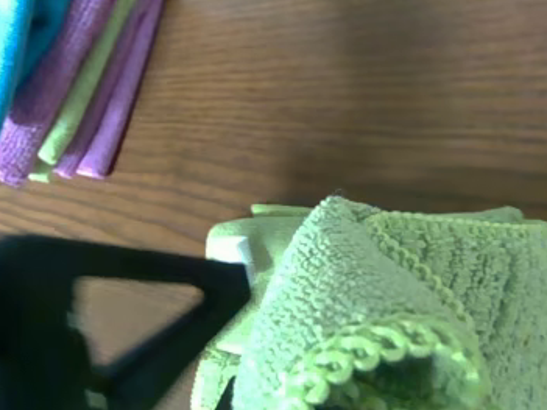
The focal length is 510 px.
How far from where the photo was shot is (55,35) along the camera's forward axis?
295 millimetres

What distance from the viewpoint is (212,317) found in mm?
161

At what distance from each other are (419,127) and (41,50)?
8.54 inches

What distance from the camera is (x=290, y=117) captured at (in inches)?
10.60

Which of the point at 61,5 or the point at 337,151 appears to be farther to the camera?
the point at 61,5

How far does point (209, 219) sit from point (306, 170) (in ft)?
0.215

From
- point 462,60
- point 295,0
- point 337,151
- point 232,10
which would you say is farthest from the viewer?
point 232,10

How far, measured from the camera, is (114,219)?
33.4cm

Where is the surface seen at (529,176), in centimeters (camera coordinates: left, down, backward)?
(-9.9, -1.1, -19.9)

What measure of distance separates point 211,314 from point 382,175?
0.112 meters

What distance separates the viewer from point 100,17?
0.306 metres

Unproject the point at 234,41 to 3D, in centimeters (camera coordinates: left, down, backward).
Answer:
(2.3, -9.7, -30.4)

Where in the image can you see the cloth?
(452, 307)

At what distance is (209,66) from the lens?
311 mm

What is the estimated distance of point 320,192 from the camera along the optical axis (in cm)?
24.9

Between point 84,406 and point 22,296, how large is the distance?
3.4 centimetres

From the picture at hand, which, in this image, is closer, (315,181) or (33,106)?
(315,181)

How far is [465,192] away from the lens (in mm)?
211
